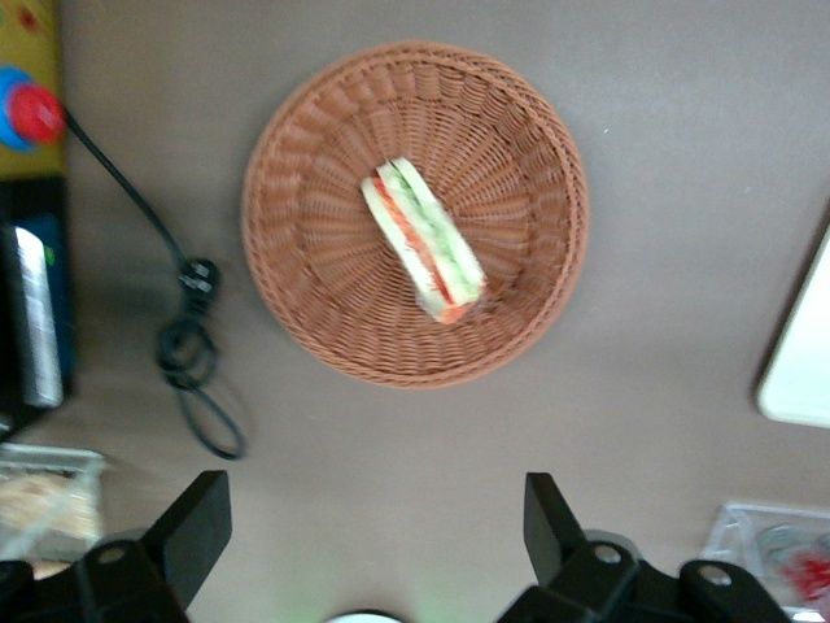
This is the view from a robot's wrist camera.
Please find the distance between the basket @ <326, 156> and the gripper's fingertips. Tell me briefly.
=> approx 35.2 cm
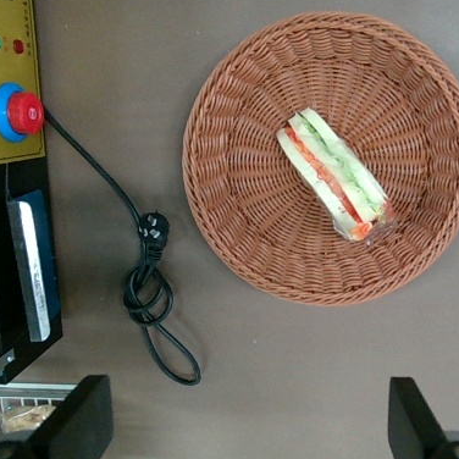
Please find the distance between the sandwich and the gripper's fingertips. Tell me briefly.
=> approx 29.6 cm
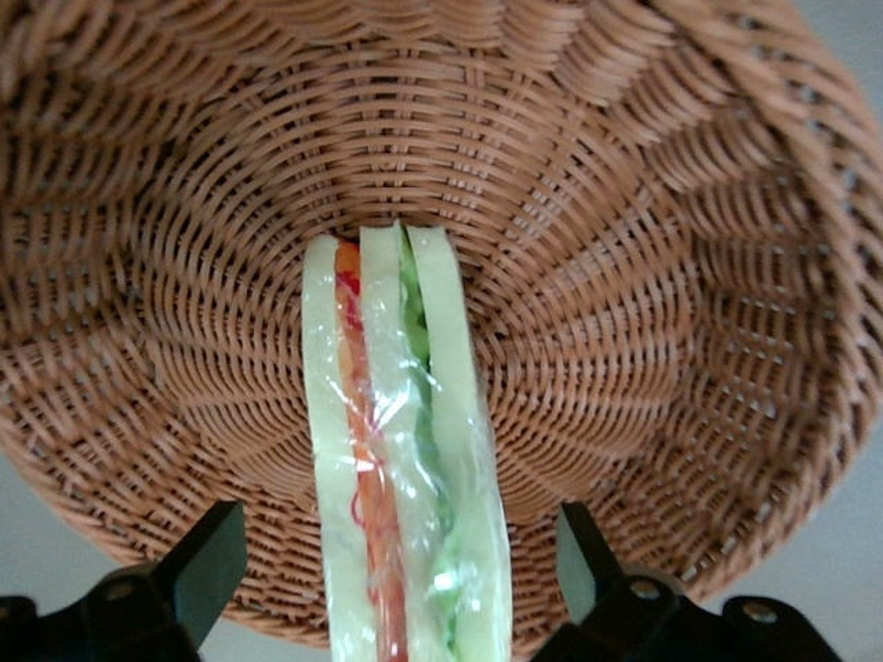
Please find the distance between the sandwich @ <399, 468> and the gripper's fingertips. Tell me briefly.
=> approx 2.2 cm
